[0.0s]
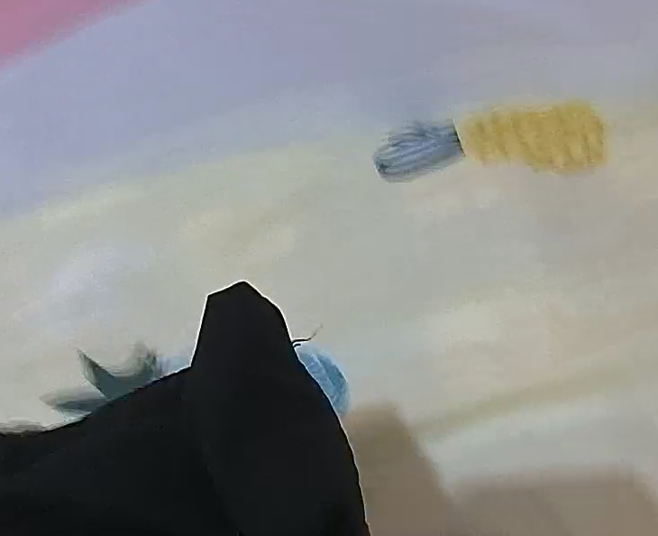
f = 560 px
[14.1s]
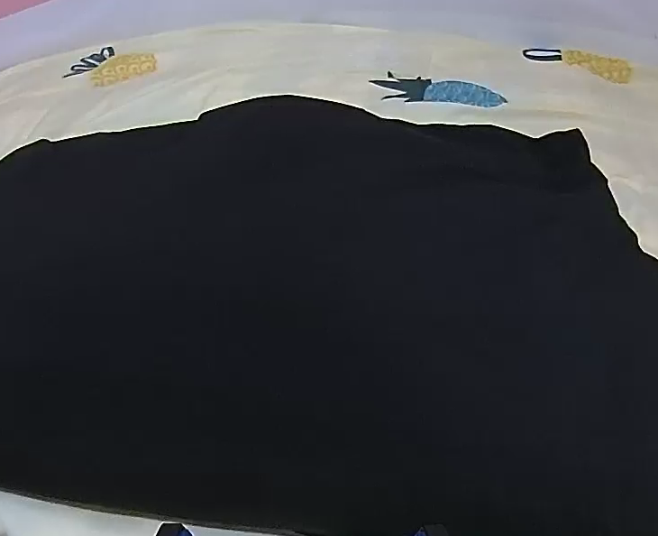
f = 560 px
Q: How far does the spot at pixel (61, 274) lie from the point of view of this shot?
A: The depth is 34.5 cm.
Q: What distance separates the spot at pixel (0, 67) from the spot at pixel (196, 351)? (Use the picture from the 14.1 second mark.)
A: Approximately 103.1 cm.
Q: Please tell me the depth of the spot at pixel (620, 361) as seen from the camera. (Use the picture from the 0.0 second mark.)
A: 24.9 cm or so.
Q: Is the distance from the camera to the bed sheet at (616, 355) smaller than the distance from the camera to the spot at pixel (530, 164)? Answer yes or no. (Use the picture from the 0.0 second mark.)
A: yes
